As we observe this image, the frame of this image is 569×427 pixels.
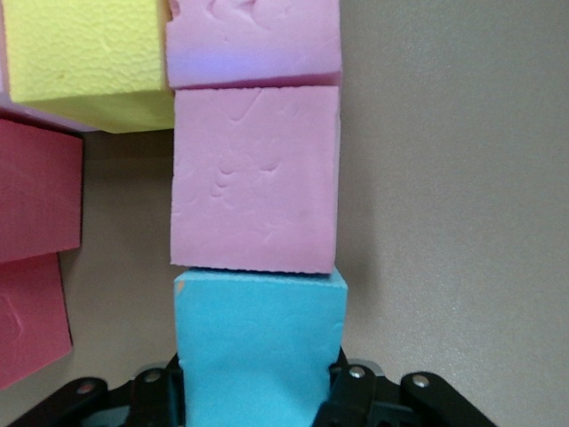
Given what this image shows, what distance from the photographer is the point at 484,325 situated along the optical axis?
0.164 m

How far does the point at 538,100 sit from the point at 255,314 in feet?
0.520

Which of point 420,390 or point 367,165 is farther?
point 367,165

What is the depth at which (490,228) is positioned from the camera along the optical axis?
16.2cm

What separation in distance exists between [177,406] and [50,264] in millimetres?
118

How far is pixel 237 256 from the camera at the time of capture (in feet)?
0.397

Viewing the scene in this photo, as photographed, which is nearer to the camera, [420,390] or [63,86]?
[420,390]

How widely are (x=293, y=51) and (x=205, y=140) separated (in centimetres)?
4.3

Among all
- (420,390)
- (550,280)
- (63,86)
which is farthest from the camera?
(550,280)

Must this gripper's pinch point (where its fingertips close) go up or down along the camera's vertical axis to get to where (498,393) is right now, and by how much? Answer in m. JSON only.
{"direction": "down", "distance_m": 0.026}

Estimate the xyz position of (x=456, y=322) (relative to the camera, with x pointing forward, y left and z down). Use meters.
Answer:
(0.166, -0.082, 0.052)

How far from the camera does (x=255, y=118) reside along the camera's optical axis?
11.9 centimetres

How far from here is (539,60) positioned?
0.156 metres

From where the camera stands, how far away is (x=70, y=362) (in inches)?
7.73

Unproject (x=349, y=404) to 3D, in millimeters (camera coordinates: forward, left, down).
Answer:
(92, -17, 51)

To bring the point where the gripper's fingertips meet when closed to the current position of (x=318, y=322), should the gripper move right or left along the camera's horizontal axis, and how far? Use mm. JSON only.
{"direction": "right", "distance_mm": 22}

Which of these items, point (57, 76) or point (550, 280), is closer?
point (57, 76)

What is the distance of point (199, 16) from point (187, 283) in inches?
3.63

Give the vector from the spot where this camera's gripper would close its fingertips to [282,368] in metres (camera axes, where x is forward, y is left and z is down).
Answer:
(-0.047, -0.009, -0.007)

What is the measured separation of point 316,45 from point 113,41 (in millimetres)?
72

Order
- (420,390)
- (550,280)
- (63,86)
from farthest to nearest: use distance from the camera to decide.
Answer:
(550,280) → (63,86) → (420,390)

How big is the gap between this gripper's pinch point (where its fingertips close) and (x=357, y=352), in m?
0.049

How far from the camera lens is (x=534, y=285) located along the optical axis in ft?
0.525

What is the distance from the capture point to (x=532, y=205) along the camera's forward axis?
159mm

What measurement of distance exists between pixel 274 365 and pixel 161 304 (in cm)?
9.5

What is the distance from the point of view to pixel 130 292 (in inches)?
7.44

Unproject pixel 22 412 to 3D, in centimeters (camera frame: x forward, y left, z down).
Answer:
(20.3, 15.6, 11.7)
